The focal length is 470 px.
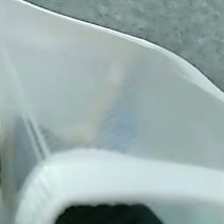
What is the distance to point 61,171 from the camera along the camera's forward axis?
10.1cm

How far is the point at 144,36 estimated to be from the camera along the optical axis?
32.2 cm

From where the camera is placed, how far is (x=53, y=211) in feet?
0.310

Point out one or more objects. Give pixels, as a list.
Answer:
- pouch (137, 107)

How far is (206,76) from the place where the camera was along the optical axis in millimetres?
331

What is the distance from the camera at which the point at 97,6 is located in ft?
1.028

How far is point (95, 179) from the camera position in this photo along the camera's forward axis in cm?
10.1

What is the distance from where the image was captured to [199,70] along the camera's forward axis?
33.1 cm

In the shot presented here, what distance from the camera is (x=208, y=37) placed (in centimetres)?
33.4

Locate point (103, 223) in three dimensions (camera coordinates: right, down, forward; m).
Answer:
(-0.002, 0.022, 0.095)
